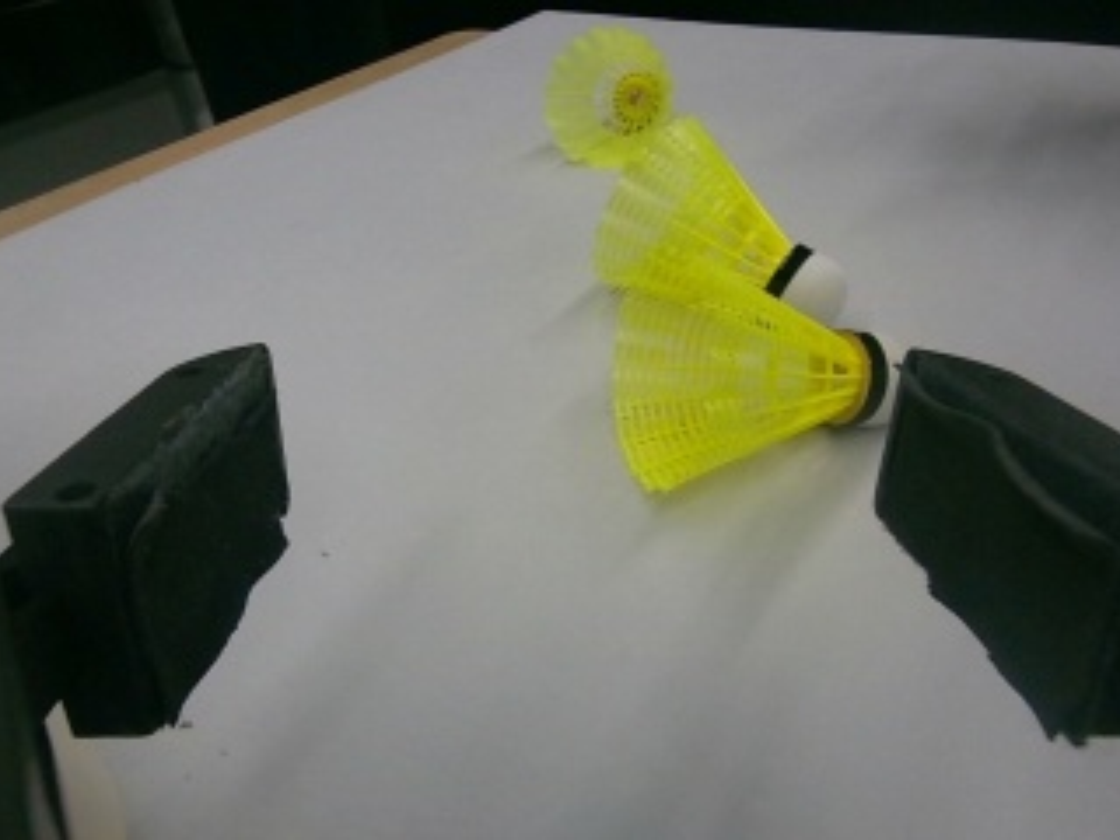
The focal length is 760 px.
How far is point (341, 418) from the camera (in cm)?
24.1
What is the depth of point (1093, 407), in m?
0.22
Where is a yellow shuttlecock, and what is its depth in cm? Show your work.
Location: (607, 96)
Opposite edges: (557, 144), (653, 47)
Apparent size = √((653 - 557)² + (144 - 47)²) = 136 px
Real size ≈ 6.5 cm
Depth = focal length · real size / apparent size = 760 · 6.5 / 136 = 36.3 cm
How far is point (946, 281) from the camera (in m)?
0.28
